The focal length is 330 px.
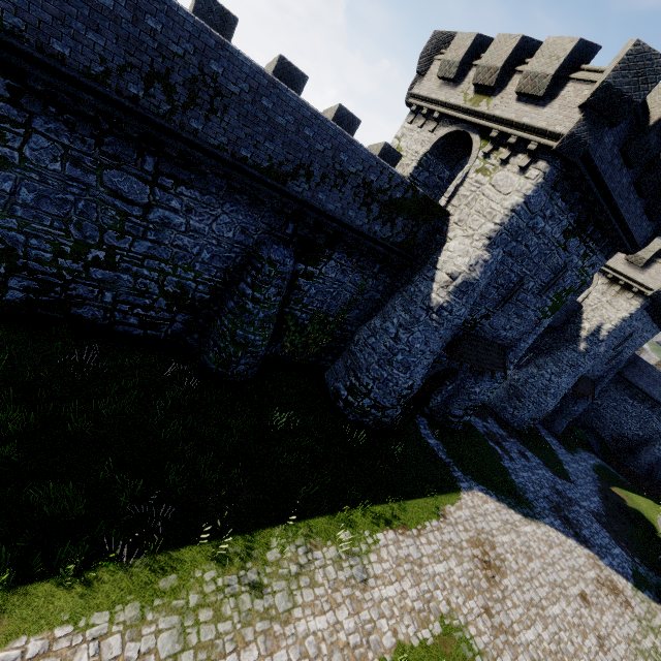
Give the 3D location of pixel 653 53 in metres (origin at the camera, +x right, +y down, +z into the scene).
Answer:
(9.62, -8.27, 9.85)

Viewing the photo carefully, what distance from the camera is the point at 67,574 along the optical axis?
6.89 meters

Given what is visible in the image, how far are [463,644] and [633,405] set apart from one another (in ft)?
131

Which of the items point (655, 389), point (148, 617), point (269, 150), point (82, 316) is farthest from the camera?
point (655, 389)

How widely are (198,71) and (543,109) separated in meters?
11.9

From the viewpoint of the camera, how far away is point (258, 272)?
12.8 m

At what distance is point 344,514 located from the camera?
1154 cm

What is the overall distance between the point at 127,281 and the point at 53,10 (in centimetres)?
707

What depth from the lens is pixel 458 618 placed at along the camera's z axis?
35.5ft

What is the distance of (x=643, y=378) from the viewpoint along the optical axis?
35688mm

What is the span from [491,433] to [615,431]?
24479 mm

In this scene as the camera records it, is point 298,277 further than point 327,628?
Yes

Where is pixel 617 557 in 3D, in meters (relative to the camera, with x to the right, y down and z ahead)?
(17.18, 13.59, 19.81)

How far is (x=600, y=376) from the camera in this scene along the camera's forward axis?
31953mm

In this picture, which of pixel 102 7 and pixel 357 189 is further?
pixel 357 189

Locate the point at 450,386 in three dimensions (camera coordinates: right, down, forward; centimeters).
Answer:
(738, 345, 2028)

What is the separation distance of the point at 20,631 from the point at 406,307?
1446 centimetres

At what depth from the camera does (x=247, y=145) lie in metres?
10.1

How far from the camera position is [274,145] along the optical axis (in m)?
10.4

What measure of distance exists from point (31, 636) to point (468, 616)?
39.2 ft

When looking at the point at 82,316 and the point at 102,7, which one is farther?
the point at 82,316

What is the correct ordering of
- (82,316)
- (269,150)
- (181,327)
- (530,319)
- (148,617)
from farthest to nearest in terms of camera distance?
1. (530,319)
2. (181,327)
3. (82,316)
4. (269,150)
5. (148,617)

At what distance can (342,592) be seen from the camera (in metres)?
9.55
